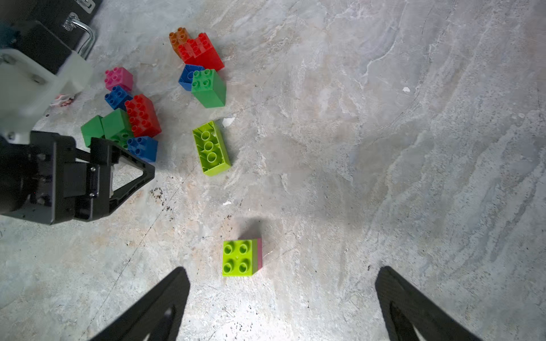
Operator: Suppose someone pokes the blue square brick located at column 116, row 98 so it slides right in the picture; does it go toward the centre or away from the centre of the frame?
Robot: toward the centre
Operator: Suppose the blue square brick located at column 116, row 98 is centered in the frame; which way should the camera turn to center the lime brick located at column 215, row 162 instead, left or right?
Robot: right
